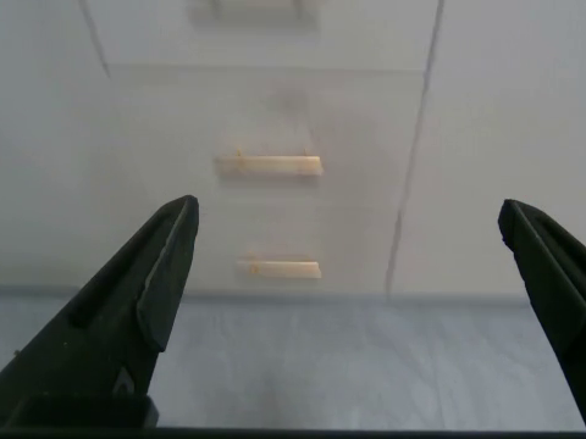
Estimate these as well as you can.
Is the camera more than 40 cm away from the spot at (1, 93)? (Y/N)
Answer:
Y
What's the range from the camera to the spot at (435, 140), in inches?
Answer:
21.0 in
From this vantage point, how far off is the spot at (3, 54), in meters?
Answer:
0.487 m
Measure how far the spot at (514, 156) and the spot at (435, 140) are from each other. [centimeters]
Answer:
12.1 cm
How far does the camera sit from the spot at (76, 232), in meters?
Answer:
0.705 m
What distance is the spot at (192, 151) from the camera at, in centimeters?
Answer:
56.9 cm
